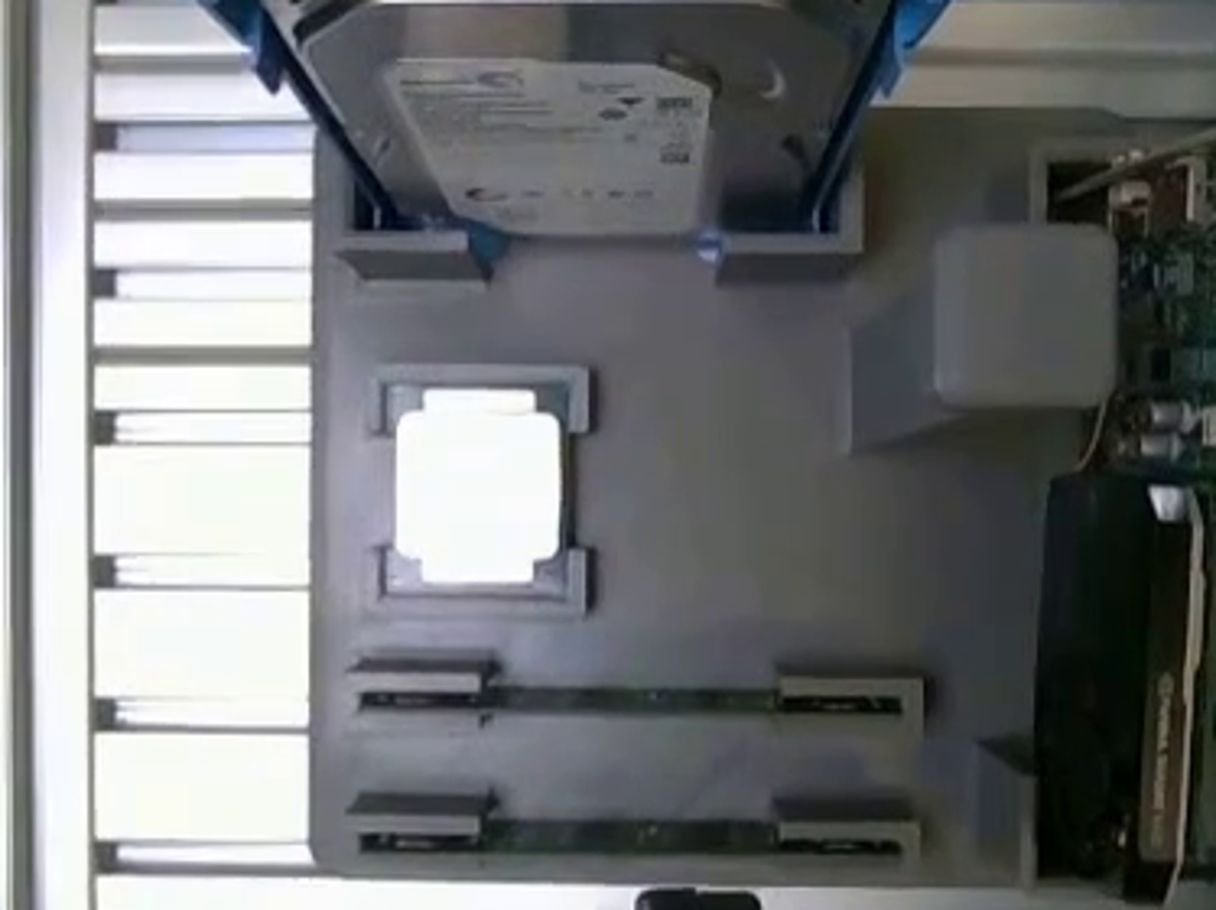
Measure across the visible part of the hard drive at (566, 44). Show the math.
True span ≈ 11.1 cm
Endpoints: (239, 38), (905, 52)
Apparent span = √((905 − 239)² + (52 − 38)²) = 666 px
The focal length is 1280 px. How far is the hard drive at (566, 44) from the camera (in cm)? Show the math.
Depth = focal length × true span ÷ apparent span = 1280 × 11.1 ÷ 666 = 21.3 cm
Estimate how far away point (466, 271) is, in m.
0.330
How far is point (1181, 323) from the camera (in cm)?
27.2
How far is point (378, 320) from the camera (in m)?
0.342
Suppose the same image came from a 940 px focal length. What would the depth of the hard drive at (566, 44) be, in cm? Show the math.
Depth = focal length × true span ÷ apparent span = 940 × 11.1 ÷ 666 = 15.7 cm
